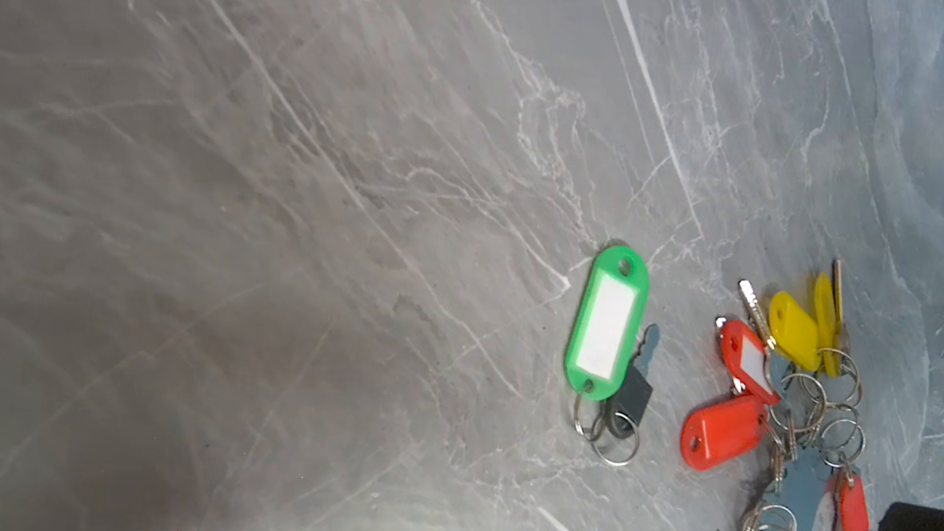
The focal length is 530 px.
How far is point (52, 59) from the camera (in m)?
0.098
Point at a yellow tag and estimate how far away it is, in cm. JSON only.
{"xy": [795, 329], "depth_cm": 23.4}
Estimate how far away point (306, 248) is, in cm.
12.5
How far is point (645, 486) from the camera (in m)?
0.193
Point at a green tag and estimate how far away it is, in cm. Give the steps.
Position in the image: (605, 332)
Edges: (586, 398), (630, 248)
Size in the image = √((630 - 586)² + (398 - 248)²) = 156 px
True size ≈ 4.9 cm
Depth = focal length · true size / size in the image = 530 · 4.9 / 156 = 16.6 cm
